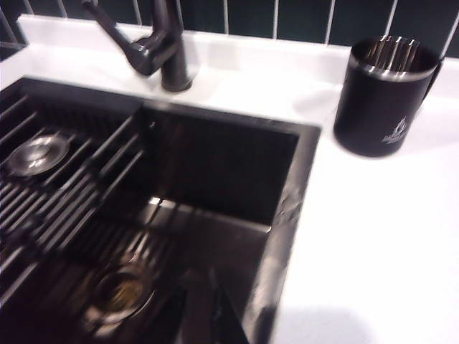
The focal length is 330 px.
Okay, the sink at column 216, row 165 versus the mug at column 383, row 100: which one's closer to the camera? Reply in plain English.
Pretty sure it's the mug.
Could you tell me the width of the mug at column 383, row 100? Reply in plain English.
Around 83mm, I'd say.
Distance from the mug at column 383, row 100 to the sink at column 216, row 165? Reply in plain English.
Around 255mm.
